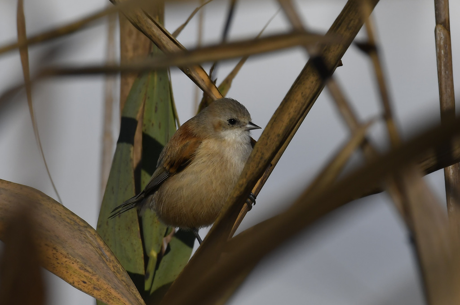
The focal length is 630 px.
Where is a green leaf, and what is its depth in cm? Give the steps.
Pixel: (152, 152)
Opposite edges: (155, 46), (155, 288)
Size in the image = 288 - 46 = 242 px
Actual size ≈ 11.1 cm
Distance = focal length · actual size / size in the image = 630 · 11.1 / 242 = 28.9 cm
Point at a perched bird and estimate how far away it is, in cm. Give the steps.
Pixel: (198, 167)
Opposite edges: (160, 219), (244, 108)
Size in the image = √((244 - 160)² + (219 - 108)²) = 139 px
Actual size ≈ 7.6 cm
Distance = focal length · actual size / size in the image = 630 · 7.6 / 139 = 34.4 cm
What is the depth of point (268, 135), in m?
0.19
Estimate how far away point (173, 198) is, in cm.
34.3
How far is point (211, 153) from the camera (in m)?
0.34
